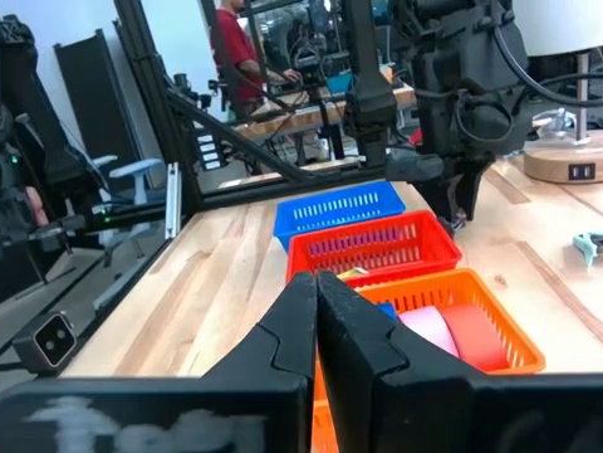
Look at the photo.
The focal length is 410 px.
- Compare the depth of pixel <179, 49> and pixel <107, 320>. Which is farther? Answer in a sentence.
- Seen from the camera, of pixel <179, 49> and pixel <107, 320> the further one is pixel <179, 49>.
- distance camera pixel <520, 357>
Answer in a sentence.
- In camera coordinates, pixel <520, 357> has a depth of 25.3 cm.
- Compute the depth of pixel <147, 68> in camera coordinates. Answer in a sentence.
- The camera sees pixel <147, 68> at a depth of 71.2 cm.
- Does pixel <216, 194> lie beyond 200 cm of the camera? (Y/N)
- N
